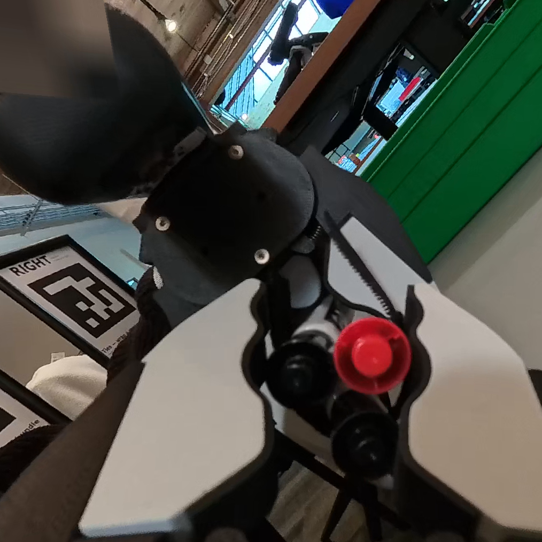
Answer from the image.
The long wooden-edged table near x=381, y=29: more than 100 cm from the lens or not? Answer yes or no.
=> No
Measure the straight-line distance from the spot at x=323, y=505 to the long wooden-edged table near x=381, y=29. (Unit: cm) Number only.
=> 152.5
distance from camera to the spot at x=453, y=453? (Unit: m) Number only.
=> 0.067
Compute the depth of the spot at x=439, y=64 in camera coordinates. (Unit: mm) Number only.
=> 754
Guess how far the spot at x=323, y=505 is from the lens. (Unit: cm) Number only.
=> 154.2
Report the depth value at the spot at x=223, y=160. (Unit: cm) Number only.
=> 18.1
